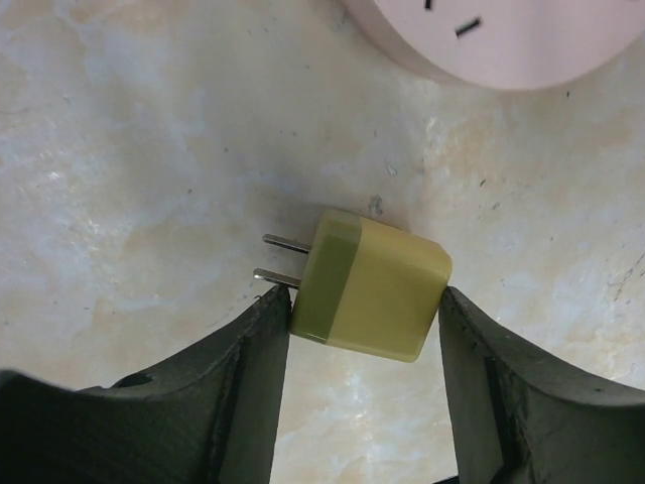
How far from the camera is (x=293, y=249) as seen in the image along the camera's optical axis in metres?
0.160

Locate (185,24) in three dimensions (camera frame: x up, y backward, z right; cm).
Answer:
(6.3, -12.9, -3.9)

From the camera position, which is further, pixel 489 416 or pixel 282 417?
pixel 282 417

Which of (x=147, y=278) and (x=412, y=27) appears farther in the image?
(x=147, y=278)

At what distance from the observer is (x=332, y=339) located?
143mm

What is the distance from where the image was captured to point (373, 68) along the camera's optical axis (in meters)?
0.140

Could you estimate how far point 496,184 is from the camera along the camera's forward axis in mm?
162

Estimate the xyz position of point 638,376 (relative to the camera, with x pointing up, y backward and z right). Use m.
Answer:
(-0.074, -0.220, 0.172)

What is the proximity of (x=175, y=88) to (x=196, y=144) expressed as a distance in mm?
17

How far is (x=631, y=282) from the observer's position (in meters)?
0.193

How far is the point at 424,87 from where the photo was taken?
0.474ft

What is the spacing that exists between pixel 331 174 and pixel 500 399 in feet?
0.312

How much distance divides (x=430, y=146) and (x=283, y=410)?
12.7 cm

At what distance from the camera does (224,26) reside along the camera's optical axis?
0.428 ft

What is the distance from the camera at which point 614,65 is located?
0.149 meters

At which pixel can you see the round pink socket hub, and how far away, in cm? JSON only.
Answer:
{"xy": [506, 41], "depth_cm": 11.4}

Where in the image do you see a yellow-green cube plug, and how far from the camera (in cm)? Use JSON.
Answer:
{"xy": [375, 287], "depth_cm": 13.8}

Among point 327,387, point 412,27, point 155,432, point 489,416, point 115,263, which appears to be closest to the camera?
point 155,432

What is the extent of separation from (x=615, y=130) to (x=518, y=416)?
142mm
